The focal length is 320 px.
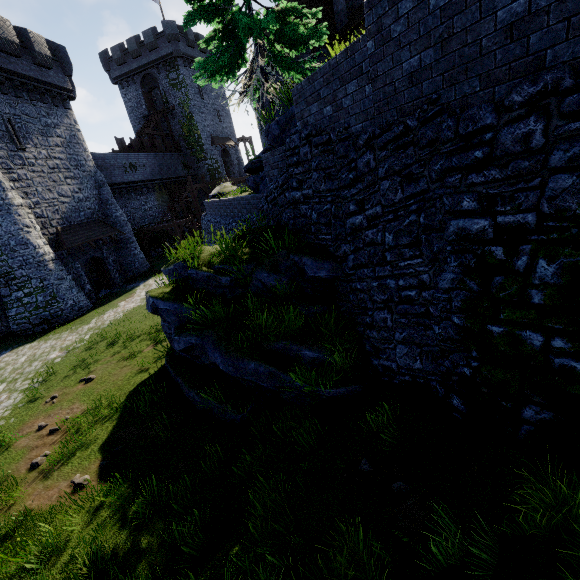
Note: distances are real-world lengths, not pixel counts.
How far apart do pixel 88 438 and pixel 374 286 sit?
27.8ft

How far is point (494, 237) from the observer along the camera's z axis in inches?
169

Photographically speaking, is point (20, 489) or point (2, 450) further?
point (2, 450)

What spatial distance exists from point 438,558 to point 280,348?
451 centimetres

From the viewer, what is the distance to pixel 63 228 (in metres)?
21.4

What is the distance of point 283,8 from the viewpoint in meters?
10.9

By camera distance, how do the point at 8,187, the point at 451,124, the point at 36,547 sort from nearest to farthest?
the point at 451,124 < the point at 36,547 < the point at 8,187

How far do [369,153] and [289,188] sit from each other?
141 inches

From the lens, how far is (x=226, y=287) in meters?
8.47

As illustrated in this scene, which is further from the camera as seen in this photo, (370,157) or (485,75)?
(370,157)

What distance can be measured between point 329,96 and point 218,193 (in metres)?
18.4

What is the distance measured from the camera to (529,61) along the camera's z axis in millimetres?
3636

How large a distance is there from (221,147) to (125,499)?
44.0m

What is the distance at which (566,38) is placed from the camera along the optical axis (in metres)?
3.31

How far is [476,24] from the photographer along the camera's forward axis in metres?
4.00

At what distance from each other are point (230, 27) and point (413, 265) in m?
10.4

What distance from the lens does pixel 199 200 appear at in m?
43.3

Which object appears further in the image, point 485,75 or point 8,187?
point 8,187

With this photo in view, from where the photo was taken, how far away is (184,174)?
40187mm

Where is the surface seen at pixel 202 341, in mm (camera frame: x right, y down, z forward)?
(-2153, 1290, 7866)

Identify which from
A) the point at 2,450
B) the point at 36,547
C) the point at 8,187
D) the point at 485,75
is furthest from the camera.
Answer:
the point at 8,187

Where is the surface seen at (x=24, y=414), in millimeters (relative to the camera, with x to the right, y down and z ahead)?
(-8679, 4099, 10396)

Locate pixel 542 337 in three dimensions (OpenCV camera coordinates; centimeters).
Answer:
(305, 58, 382)
